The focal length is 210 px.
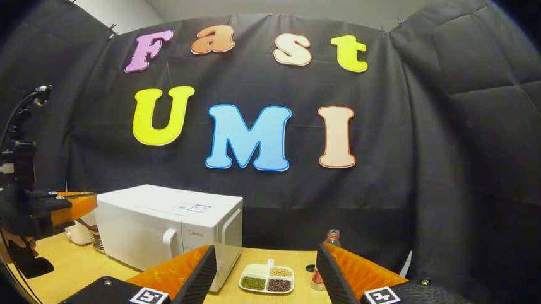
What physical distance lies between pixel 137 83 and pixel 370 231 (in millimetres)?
1373

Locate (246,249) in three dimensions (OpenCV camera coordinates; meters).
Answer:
(-0.086, 0.399, 0.647)

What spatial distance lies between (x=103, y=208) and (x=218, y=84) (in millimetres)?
709

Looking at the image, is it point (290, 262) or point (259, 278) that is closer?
point (259, 278)

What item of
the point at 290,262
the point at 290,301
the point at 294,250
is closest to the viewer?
the point at 290,301

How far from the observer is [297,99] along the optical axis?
0.796m

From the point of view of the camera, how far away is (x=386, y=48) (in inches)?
31.29

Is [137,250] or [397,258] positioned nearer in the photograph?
[137,250]

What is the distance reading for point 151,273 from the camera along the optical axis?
0.082 m

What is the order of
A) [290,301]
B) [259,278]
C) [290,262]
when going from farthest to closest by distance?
[290,262], [259,278], [290,301]

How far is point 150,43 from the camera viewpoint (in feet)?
2.824

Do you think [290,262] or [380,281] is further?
[290,262]

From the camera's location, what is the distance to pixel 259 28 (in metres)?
0.877

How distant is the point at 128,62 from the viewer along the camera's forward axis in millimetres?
844

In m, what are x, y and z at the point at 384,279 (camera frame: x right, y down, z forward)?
(0.065, 0.080, 0.078)

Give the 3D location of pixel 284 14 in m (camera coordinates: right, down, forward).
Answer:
(0.085, -0.908, 0.906)

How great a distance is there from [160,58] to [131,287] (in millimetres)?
1156

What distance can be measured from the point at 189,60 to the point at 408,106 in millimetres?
1059

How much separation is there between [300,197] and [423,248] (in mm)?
573

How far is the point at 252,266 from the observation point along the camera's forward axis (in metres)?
0.509

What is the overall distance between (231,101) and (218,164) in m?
0.303

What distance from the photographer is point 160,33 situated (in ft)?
2.852

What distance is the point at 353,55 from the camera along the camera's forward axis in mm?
812
